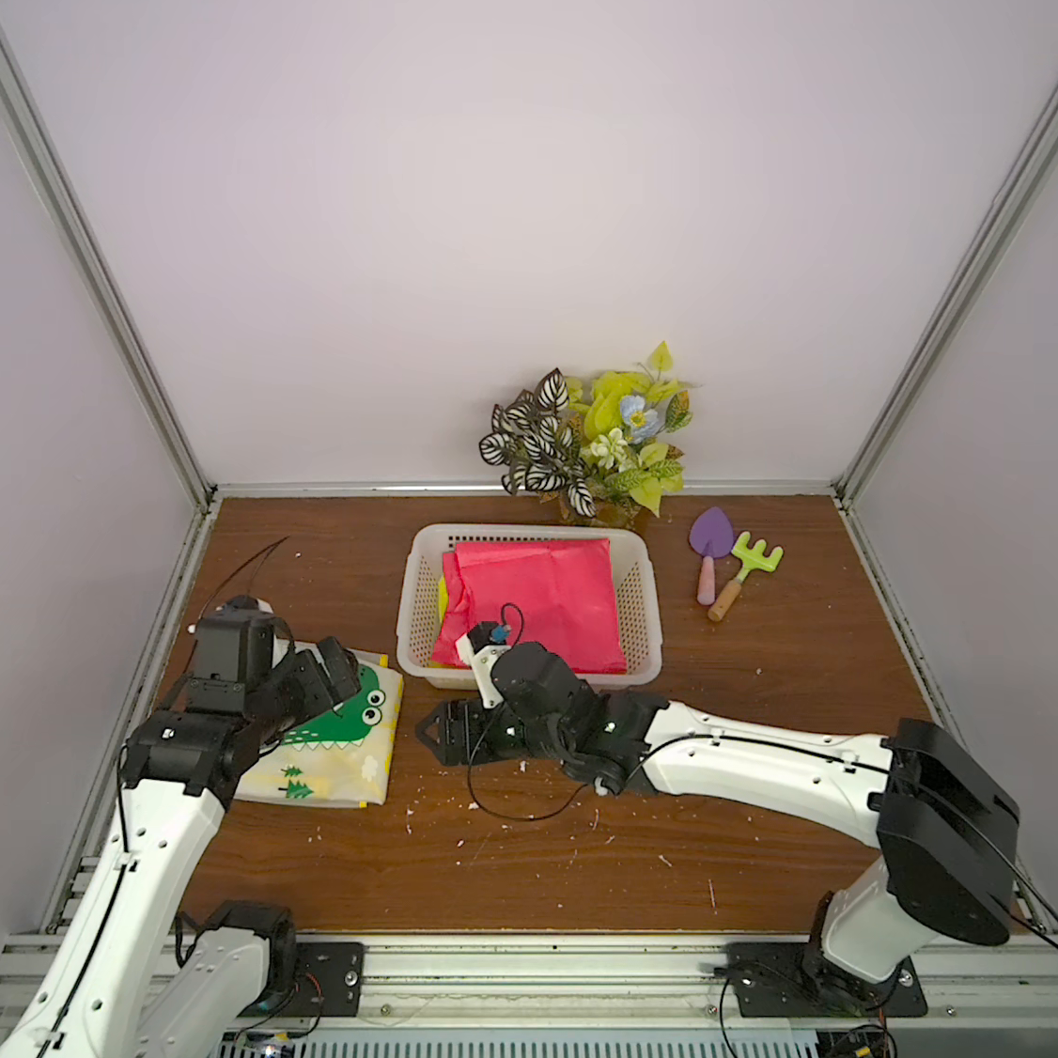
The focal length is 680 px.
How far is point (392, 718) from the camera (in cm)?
91.8
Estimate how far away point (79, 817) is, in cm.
91.9
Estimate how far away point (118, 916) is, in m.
0.435
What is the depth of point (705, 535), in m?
1.162
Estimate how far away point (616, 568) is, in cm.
102.6
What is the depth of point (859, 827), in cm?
45.8
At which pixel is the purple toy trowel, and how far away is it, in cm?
(711, 535), 115.9 cm
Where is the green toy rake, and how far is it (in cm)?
(750, 555), 113.4 cm
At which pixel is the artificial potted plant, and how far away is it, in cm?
(603, 446), 96.0 cm
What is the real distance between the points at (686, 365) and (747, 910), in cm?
74.9
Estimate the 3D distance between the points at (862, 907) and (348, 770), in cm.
57.8
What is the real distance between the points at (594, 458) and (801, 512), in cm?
48.2
